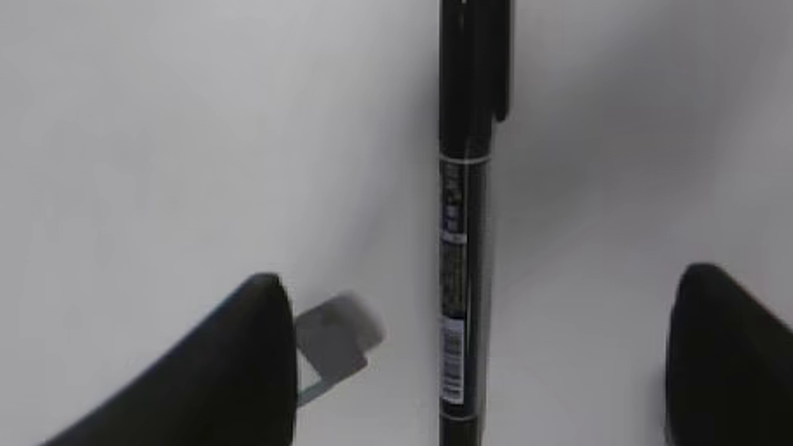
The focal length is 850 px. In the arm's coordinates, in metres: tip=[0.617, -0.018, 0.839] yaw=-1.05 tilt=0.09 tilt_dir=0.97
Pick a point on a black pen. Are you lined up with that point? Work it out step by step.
Black pen: at (474, 86)
Going straight down, the gripper lands at: (492, 181)
Offset right in the picture ≈ -0.003 m
Offset up in the picture ≈ 0.021 m
Picture right, in the arm's axes = (cos(yaw), sin(yaw)) = (cos(-1.05), sin(-1.05)) = (0.498, -0.867)
Picture up, in the arm's axes = (-sin(yaw), cos(yaw)) = (0.867, 0.498)
Move = offset right * picture right + offset up * picture up = -0.003 * (0.498, -0.867) + 0.021 * (0.867, 0.498) = (0.017, 0.013) m
Goal = tip + move = (0.617, -0.018) + (0.017, 0.013) = (0.634, -0.005) m
Distance to move = sqrt(0.017^2 + 0.013^2) = 0.021 m
Lined up (within 0.02 m)? 0.021 >= 0.02, so no
